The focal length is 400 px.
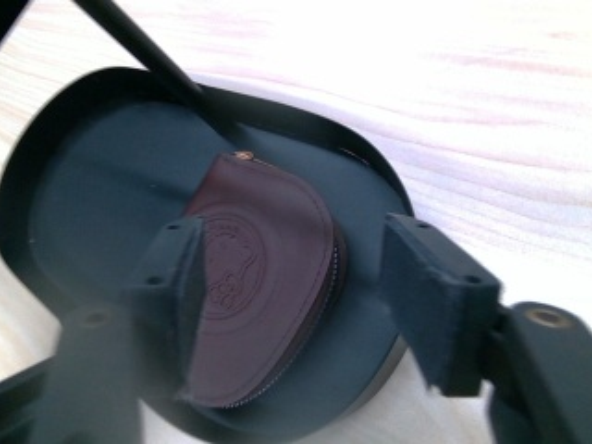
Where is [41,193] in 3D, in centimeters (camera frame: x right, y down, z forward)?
(-19.5, -2.2, 29.1)

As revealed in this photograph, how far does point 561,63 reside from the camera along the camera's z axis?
19.1 cm

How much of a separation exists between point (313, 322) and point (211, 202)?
7.3 cm

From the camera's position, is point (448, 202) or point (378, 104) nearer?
point (448, 202)

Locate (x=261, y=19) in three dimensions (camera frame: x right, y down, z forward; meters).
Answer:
(-0.024, -0.139, 0.273)

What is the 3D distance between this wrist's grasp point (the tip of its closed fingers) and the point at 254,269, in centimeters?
6.2

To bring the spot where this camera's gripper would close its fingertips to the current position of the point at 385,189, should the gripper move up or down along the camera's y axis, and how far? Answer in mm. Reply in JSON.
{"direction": "up", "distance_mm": 22}

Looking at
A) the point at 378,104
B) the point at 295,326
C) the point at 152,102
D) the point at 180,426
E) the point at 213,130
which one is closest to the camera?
the point at 295,326

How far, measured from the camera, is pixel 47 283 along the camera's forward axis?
24.8 centimetres

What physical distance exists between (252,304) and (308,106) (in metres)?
0.123

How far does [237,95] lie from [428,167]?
10.3cm

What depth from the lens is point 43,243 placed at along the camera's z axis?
0.893 feet

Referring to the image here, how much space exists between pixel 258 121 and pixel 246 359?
13.2 cm

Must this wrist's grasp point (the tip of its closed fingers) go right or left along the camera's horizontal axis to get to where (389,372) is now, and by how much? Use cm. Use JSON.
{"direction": "right", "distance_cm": 3.9}

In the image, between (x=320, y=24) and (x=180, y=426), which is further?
(x=320, y=24)

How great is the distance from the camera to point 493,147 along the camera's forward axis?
7.40 inches

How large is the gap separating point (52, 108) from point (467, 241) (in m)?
0.288

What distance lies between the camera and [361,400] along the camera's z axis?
6.14 inches

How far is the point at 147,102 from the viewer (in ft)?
0.929

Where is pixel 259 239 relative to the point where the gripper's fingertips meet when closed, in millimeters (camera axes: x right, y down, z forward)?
(-14, 1, 61)

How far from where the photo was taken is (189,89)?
20.8 cm

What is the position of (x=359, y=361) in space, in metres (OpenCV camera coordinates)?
(0.026, 0.059, 0.172)

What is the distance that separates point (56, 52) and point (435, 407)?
0.421 metres

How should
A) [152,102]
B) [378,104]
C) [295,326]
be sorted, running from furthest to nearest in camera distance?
[152,102] → [378,104] → [295,326]

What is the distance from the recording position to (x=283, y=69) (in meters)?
0.249

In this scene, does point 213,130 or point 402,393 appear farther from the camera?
point 213,130

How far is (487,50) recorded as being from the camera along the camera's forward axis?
0.206 m
